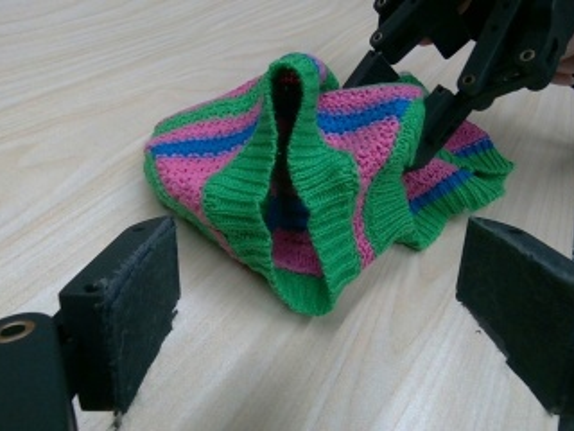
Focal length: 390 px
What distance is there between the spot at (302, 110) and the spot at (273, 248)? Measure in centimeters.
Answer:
roughly 5.8 cm
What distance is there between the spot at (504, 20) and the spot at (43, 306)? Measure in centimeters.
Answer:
roughly 21.1 cm
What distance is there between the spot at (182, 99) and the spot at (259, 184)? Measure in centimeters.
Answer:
roughly 12.5 cm
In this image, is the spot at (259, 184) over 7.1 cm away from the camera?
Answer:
yes
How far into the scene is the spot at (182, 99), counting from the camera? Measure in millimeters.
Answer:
roughly 237 mm
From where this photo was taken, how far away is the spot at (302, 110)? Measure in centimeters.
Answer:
roughly 13.9 cm
